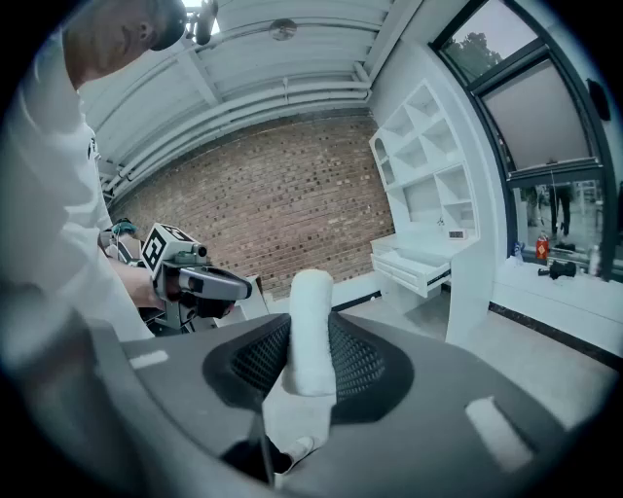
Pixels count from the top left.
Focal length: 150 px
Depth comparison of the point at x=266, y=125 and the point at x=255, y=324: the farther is the point at x=266, y=125.
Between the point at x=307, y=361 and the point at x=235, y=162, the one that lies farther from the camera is the point at x=235, y=162.
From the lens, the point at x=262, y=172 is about 1.55 metres away.
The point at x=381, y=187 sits 1.69 metres from the camera.
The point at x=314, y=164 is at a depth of 1.60 metres.
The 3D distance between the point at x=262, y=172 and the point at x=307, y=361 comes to 1.82 metres.
